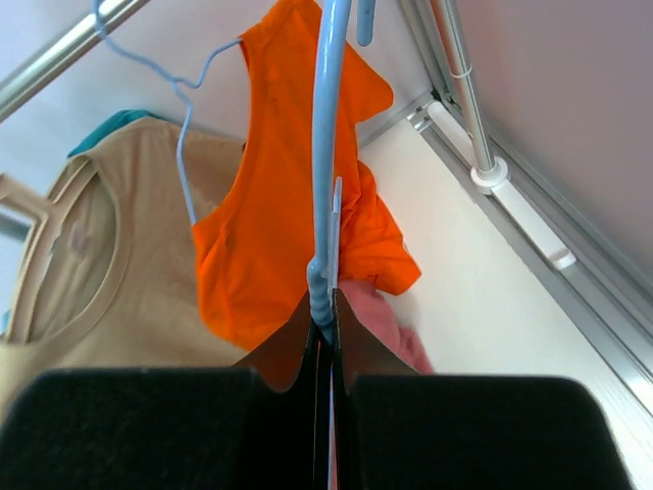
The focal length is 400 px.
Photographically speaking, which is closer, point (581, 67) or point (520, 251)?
point (581, 67)

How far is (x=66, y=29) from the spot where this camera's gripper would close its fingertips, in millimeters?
292

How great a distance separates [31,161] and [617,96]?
2.346 ft

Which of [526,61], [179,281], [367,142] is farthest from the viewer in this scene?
[367,142]

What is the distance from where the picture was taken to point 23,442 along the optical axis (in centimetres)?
3.1

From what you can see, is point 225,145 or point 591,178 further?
point 225,145

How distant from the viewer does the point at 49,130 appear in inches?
21.41

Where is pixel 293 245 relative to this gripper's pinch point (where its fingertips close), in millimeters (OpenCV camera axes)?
(-46, -19, 345)

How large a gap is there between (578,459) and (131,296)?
0.467m

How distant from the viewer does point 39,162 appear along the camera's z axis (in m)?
0.573

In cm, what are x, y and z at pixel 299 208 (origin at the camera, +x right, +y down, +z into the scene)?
(-4.0, -4.8, 49.9)

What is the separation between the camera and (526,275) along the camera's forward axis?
21.83 inches

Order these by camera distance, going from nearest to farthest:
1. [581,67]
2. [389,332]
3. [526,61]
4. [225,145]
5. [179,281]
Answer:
1. [581,67]
2. [526,61]
3. [179,281]
4. [389,332]
5. [225,145]

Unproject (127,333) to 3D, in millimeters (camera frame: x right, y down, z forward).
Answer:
(-213, 89, 413)

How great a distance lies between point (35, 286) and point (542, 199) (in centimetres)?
62.8

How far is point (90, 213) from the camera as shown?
0.428m

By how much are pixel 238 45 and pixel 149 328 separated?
15.71 inches

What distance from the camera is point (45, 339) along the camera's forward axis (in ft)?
1.107

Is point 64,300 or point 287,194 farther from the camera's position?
point 287,194

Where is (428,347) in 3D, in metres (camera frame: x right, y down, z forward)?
(0.142, 0.147, 0.585)

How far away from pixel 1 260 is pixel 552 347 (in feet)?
2.856

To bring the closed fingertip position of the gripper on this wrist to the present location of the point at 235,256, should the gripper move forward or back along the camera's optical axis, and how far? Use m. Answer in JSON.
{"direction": "forward", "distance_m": 0.265}

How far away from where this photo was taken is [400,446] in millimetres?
31

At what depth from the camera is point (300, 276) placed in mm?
513

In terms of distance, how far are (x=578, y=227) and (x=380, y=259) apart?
0.283m

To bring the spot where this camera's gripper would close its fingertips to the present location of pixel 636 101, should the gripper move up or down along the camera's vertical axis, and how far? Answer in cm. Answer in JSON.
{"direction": "up", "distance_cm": 13.7}

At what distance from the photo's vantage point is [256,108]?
1.379ft
